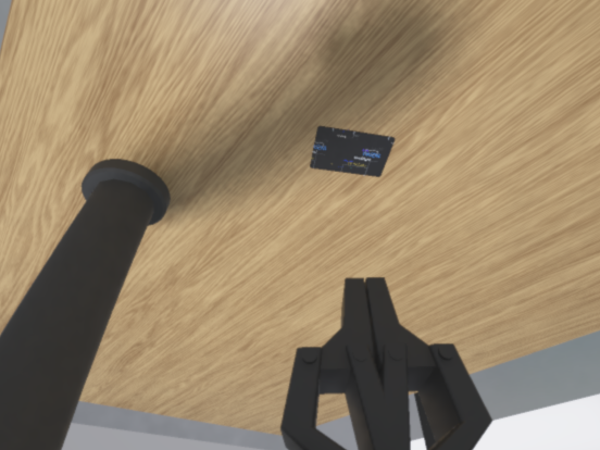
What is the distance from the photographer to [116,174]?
372 mm

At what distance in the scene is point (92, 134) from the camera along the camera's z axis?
1.185 ft

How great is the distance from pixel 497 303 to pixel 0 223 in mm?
779

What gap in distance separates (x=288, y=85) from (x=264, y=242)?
0.748 ft

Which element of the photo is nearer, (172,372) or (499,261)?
(499,261)

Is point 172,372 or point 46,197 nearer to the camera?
point 46,197

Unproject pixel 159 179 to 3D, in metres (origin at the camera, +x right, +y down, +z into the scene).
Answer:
(-0.160, -0.052, 0.397)

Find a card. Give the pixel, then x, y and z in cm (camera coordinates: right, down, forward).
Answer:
[350,151], at (5.7, -8.1, 37.0)

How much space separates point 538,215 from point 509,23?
0.270m

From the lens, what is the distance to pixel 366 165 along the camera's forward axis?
1.257 feet

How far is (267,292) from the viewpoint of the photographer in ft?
1.873

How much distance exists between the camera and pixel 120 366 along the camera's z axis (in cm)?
78.3

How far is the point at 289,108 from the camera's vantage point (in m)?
0.337

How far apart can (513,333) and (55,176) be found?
0.836 m

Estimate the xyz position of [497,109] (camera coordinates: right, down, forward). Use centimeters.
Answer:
(20.3, -11.8, 33.3)

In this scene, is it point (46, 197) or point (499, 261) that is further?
point (499, 261)

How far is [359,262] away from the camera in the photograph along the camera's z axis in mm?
512

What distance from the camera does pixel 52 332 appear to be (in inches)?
9.86
